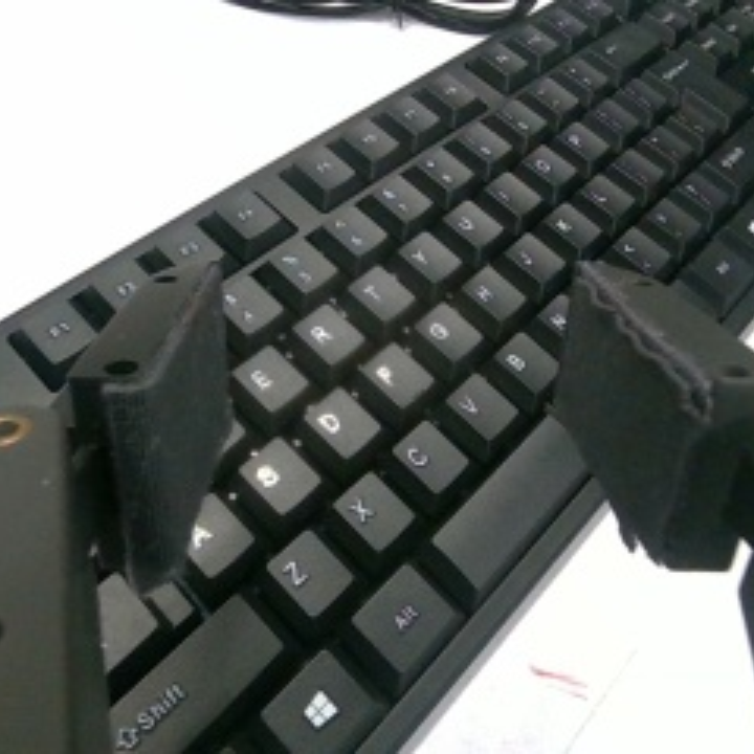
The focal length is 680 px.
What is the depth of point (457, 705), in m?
0.15
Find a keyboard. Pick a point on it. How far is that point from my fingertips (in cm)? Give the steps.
Where the fingertips would meet: at (379, 347), depth ~ 10.8 cm
Keyboard: at (655, 136), depth ~ 22.1 cm
Forward = object depth - fingertip depth = 22.1 - 10.8 = 11.3 cm
Right of the fingertips ~ 9.5 cm
Down from the fingertips ~ -7.4 cm
Distance = sqrt(forward**2 + right**2 + down**2) = sqrt(11.3**2 + 9.5**2 + (-7.4)**2) = 16.5 cm
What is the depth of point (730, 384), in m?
0.08
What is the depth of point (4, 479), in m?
0.07
